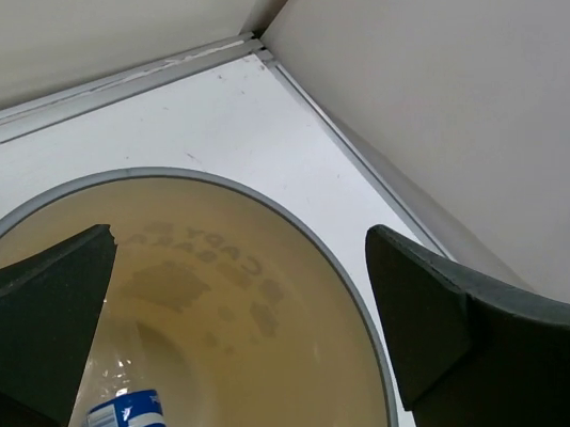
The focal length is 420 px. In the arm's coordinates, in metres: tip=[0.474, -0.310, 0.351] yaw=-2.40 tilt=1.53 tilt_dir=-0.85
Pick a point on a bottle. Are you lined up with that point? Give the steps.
Bottle: at (117, 405)
Going straight down, the gripper lands at: (96, 391)
Offset right in the picture ≈ 0.009 m
Offset up in the picture ≈ -0.019 m
Picture right, in the arm's axes = (cos(yaw), sin(yaw)) = (cos(-2.40), sin(-2.40)) = (-0.737, -0.675)
Picture up, in the arm's axes = (-sin(yaw), cos(yaw)) = (0.675, -0.737)
Move = offset right × picture right + offset up × picture up = 0.009 × (-0.737, -0.675) + (-0.019) × (0.675, -0.737) = (-0.019, 0.008) m
Goal = tip + move = (0.474, -0.310) + (-0.019, 0.008) = (0.455, -0.302) m
Distance to move = √((-0.019)² + 0.008²) = 0.021 m
Lined up (within 0.02 m)? 0.021 ≥ 0.02, so no
